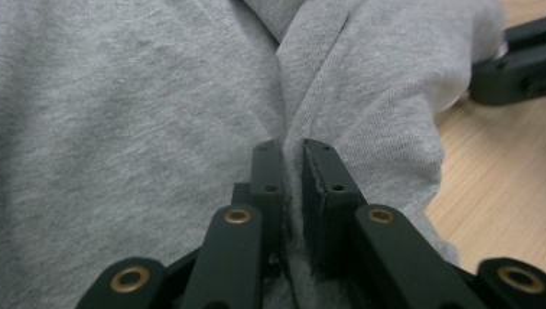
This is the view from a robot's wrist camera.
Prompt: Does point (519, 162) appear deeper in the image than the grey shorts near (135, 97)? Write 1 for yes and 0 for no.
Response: 1

